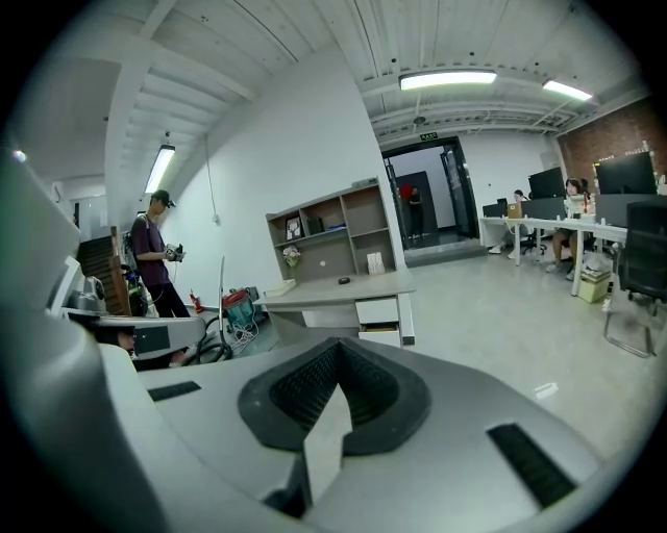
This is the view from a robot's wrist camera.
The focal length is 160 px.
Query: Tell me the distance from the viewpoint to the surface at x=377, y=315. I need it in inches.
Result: 29.6in
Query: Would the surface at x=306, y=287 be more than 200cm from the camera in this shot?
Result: No
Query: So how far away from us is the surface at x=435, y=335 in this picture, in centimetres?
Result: 117.5cm
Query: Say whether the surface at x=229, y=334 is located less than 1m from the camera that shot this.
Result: No
